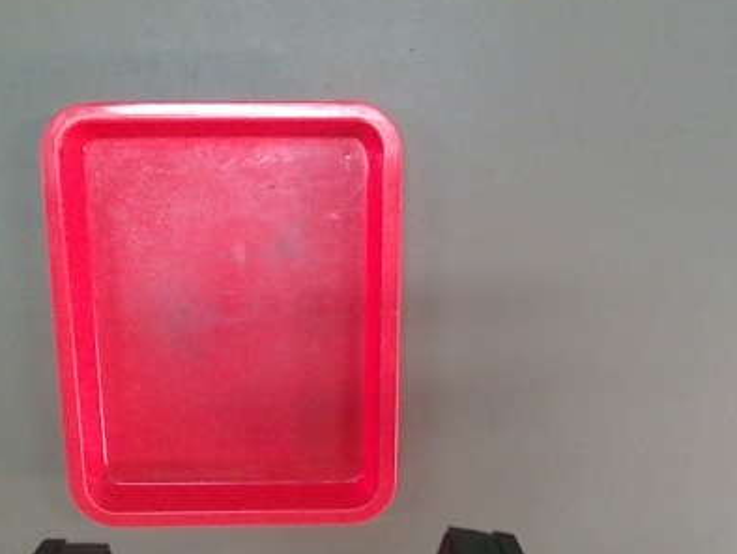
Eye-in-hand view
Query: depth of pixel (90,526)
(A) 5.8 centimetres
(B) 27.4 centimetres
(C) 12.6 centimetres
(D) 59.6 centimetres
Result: D
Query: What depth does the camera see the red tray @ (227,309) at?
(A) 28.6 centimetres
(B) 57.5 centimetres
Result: B
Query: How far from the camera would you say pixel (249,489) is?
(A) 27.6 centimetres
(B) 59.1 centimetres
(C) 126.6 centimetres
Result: B
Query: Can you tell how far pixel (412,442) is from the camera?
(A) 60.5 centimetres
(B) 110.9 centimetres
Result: A
